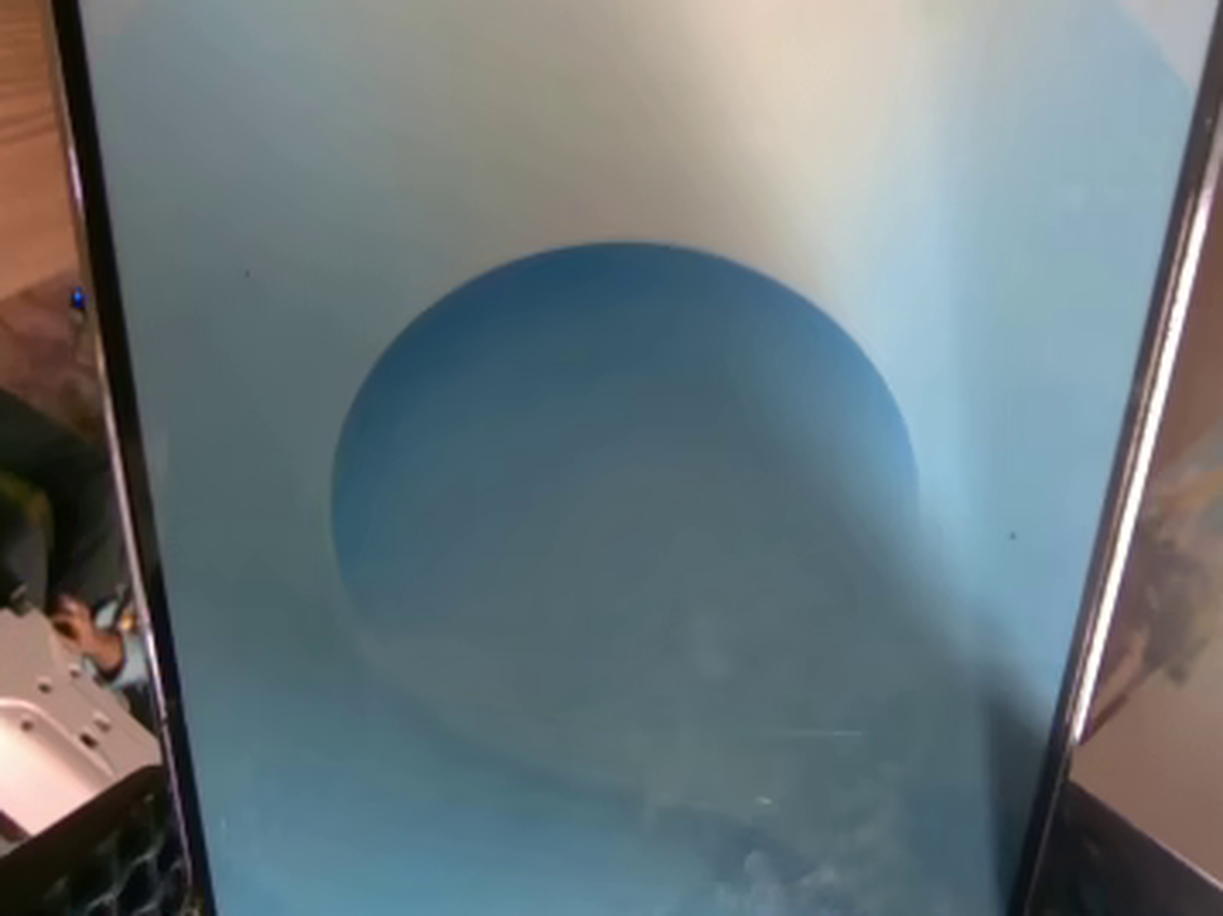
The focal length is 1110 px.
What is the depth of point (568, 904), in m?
0.09
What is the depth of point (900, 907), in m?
0.09
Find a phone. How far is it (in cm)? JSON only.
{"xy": [640, 138], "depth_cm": 6.7}
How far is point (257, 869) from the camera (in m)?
0.09
